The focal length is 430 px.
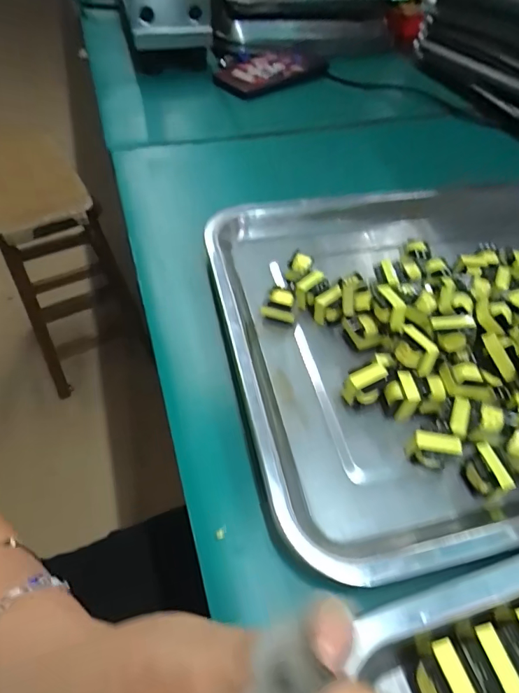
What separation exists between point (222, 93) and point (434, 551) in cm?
56.4

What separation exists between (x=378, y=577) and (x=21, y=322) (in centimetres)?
174.2

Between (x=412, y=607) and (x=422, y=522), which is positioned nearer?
(x=412, y=607)

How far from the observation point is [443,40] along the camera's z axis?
57.5 centimetres

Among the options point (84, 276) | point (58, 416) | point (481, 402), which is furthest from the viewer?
point (84, 276)

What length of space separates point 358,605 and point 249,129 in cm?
47.0

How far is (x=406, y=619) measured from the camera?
7.14 inches

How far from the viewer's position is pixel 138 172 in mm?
426

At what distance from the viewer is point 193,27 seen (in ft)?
1.827

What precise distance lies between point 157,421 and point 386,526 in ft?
3.727

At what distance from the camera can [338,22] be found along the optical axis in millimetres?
654

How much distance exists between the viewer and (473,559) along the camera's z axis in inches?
7.97

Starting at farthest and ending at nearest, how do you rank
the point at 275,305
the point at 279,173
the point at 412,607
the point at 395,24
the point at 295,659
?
the point at 395,24 → the point at 279,173 → the point at 275,305 → the point at 412,607 → the point at 295,659

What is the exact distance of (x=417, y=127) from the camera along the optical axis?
0.535 meters

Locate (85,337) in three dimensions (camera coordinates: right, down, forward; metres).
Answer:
(-0.469, -0.024, 1.168)

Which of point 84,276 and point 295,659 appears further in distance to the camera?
point 84,276

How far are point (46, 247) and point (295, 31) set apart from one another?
0.896 m

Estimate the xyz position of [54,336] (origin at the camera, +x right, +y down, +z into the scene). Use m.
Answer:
(-0.539, -0.027, 1.136)

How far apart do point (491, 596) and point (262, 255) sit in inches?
10.86

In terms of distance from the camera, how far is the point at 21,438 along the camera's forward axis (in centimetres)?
123.4

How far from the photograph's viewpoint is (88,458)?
4.174 ft

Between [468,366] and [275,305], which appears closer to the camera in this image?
[468,366]

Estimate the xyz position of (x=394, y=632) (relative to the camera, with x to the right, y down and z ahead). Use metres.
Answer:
(0.056, 0.118, 0.179)
